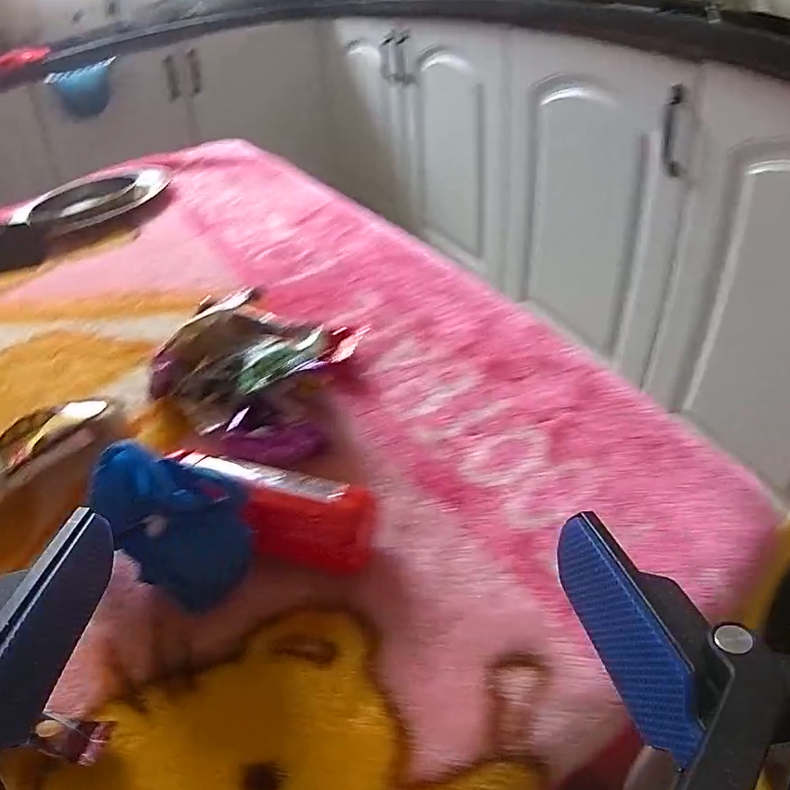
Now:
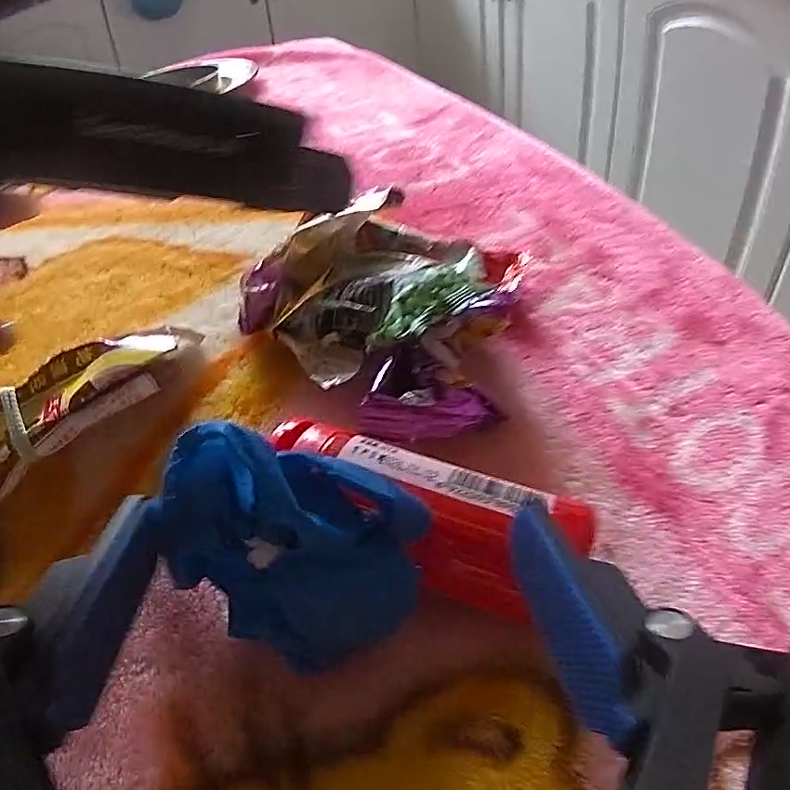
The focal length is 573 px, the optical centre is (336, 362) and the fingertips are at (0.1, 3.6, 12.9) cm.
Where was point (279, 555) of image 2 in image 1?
[166, 525]
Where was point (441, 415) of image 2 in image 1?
[280, 443]
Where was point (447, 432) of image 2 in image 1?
[287, 455]
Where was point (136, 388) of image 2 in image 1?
[78, 439]
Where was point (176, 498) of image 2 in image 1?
[101, 488]
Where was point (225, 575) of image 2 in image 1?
[134, 546]
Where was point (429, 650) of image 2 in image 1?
[272, 592]
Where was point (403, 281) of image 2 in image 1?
[254, 355]
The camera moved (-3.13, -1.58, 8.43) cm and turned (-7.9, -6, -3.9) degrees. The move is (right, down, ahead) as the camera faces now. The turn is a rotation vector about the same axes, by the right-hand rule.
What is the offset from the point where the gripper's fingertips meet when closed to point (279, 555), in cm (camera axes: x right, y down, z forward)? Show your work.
Same point in image 1: (166, 525)
Lens distortion: small
Corrected for the turn = (166, 525) rotated by (7.9, 6, 3.9) degrees = (226, 430)
Parallax in y = 430 - 555 = -125 px
Pixels from centre = 430 - 362 = 68 px
Depth = (focal length · move down - pixels from centre · move ahead) / parallax = (573 · (-1.58) - 68 · 8.43) / (-125) = (-905.34 - 573.24) / (-125) = -1478.58 / (-125) = 11.8 cm
Right of the camera ≈ -1.2 cm
Down from the camera ≈ 4.2 cm
Offset = (right, down, depth) - fingertips = (-1.2, 4.2, 11.8) - (0.1, 3.6, 12.9) = (-1.3, 0.6, -1.1) cm
Between the fingers? yes
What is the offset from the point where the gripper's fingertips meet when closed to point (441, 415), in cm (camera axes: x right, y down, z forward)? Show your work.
Same point in image 1: (280, 443)
Lens distortion: small
Corrected for the turn = (280, 443) rotated by (7.9, 6, 3.9) degrees = (338, 361)
Parallax in x = 338 - 441 = -103 px
Pixels from centre = 338 - 336 = 2 px
Depth = (focal length · move right - pixels from centre · move ahead) / parallax = (573 · (-3.13) - 2 · 8.43) / (-103) = (-1793.49 - 16.86) / (-103) = -1810.35 / (-103) = 17.6 cm
Right of the camera = (x - centre x) · depth / focal length = (441 - 336) · 17.6 / 573 = 3.2 cm
Down from the camera = (y - centre y) · depth / focal length = (415 - 362) · 17.6 / 573 = 1.6 cm
Offset = (right, down, depth) - fingertips = (3.2, 1.6, 17.6) - (0.1, 3.6, 12.9) = (3.1, -2.0, 4.7) cm
Between the fingers? no
